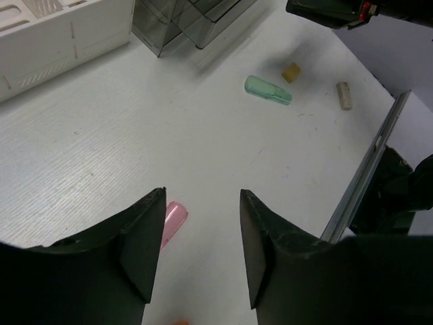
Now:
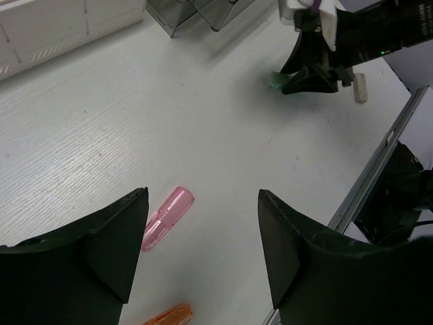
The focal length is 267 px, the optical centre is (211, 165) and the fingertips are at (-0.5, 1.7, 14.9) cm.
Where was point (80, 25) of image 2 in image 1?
[68, 50]
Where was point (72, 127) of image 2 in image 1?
[63, 149]
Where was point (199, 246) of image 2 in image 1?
[195, 260]
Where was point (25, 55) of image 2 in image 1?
[15, 81]
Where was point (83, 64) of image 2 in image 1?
[72, 87]
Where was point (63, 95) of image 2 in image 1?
[54, 118]
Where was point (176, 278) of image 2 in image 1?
[172, 295]
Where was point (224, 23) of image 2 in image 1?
[208, 41]
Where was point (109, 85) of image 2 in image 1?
[98, 106]
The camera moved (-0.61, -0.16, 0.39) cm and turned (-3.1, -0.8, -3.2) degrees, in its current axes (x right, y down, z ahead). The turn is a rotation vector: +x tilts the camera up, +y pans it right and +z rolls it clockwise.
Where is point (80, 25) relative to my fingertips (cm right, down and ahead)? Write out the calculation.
Match in image 1: (68, 50)
Lens distortion: small
With the camera's turn undone = (68, 50) rotated by (3.1, 0.8, 3.2) degrees = (76, 25)
Shift in x = 76 − 80 = -4 px, too small to triangulate
Depth by eye ≈ 28.9 cm
Right of the camera ≈ -14.4 cm
Down from the camera ≈ -15.4 cm
Offset = (right, down, depth) − fingertips = (-14.4, -15.4, 28.9) − (-0.5, 1.7, 14.9) = (-13.9, -17.1, 14.0) cm
Would closing now pinch that exact spot? no
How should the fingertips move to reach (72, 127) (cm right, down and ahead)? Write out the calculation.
Match in image 1: (63, 149)
Lens distortion: small
With the camera's turn undone = (63, 149) rotated by (3.1, 0.8, 3.2) degrees = (69, 126)
Shift in x = 69 − 72 = -3 px, too small to triangulate
Depth by eye ≈ 30.2 cm
Right of the camera ≈ -15.9 cm
Down from the camera ≈ -4.3 cm
Offset = (right, down, depth) − fingertips = (-15.9, -4.3, 30.2) − (-0.5, 1.7, 14.9) = (-15.4, -6.0, 15.3) cm
Would closing now pinch that exact spot? no
